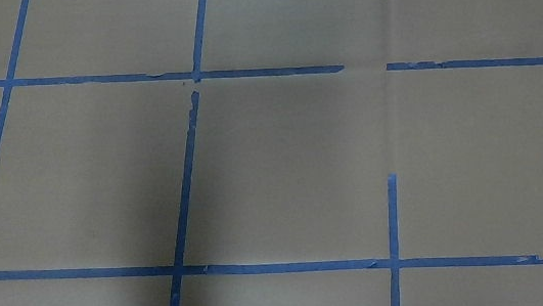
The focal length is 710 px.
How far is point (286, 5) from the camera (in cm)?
93.1
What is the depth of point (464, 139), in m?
0.838
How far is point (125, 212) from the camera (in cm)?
82.9
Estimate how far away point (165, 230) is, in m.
0.813
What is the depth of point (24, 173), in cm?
85.7
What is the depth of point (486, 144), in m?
0.835
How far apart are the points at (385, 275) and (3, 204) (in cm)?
45.4
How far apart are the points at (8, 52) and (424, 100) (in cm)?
53.9
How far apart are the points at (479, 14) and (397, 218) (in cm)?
28.1
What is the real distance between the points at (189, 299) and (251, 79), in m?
0.267
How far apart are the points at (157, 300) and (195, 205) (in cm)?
11.0
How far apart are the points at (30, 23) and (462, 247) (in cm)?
62.9
